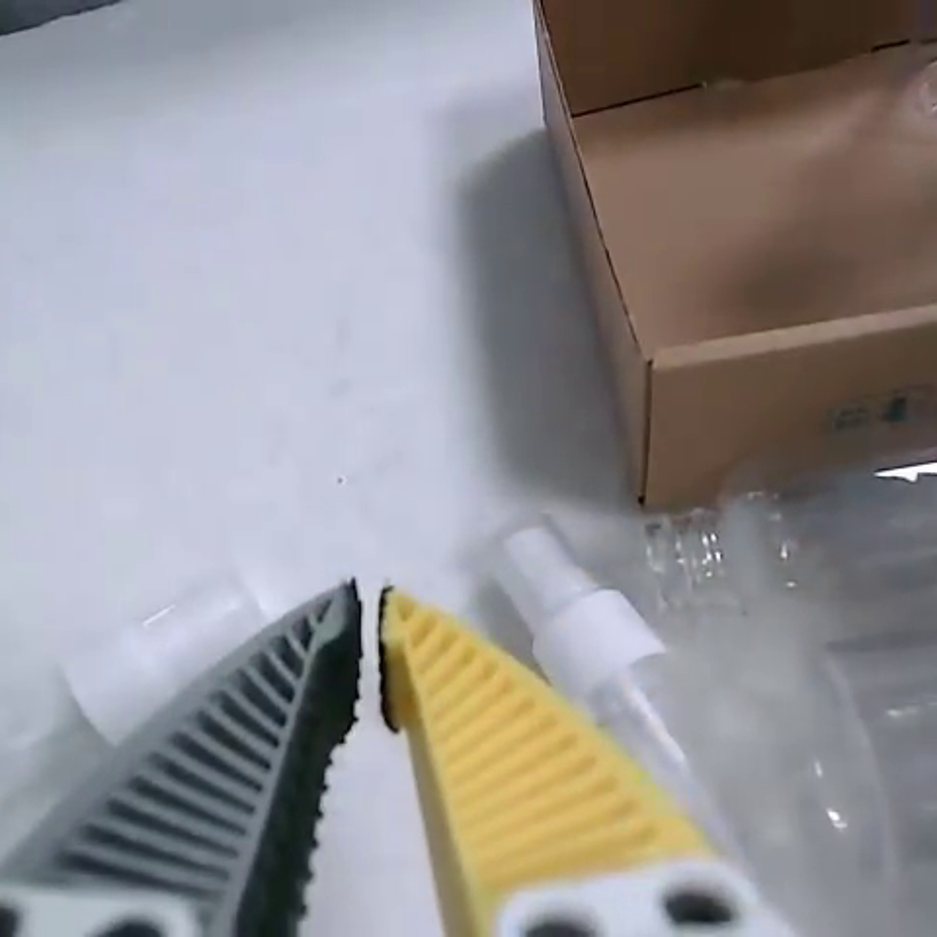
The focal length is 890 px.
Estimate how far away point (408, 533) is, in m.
0.20
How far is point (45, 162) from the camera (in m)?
0.30
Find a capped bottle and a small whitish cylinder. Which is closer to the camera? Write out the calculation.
Capped bottle: pixel (584, 625), depth ≈ 16.5 cm
Small whitish cylinder: pixel (149, 654), depth ≈ 19.2 cm
Compare the depths: 16.5 < 19.2
Closer to the camera: capped bottle
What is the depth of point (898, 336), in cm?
14.8
